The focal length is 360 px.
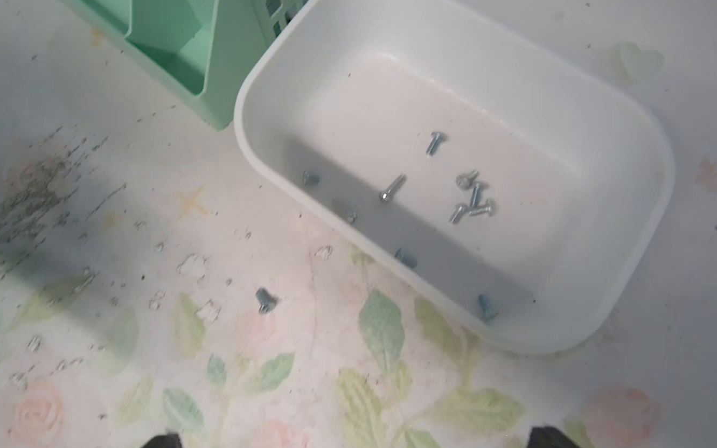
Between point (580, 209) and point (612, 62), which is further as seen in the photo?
point (612, 62)

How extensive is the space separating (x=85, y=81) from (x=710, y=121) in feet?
1.740

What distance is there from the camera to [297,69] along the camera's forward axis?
27.8 centimetres

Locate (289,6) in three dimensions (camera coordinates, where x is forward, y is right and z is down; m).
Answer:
(0.289, -0.055, -0.160)

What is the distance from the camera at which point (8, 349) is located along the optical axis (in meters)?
0.261

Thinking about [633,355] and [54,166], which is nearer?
[633,355]

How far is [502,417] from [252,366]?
0.572ft

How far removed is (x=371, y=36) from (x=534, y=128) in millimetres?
148

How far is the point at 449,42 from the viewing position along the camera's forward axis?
286mm

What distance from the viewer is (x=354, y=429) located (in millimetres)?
243

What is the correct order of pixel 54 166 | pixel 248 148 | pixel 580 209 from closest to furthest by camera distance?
pixel 248 148, pixel 580 209, pixel 54 166

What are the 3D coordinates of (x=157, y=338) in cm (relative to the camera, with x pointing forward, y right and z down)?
(26.1, -15.1, 8.0)

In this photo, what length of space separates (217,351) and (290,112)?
0.597 ft

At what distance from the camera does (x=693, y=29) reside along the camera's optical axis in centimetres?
32.6

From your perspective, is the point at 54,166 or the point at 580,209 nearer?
the point at 580,209

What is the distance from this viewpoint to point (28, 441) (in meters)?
0.243

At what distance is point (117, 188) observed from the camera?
29.6cm

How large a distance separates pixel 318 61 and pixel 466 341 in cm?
22.9

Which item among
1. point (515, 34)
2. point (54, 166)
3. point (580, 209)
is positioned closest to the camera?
point (515, 34)

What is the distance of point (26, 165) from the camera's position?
0.996ft

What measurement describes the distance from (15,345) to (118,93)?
8.26 inches

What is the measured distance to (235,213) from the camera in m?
0.288

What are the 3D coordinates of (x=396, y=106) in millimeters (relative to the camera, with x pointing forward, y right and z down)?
(308, 31, -91)
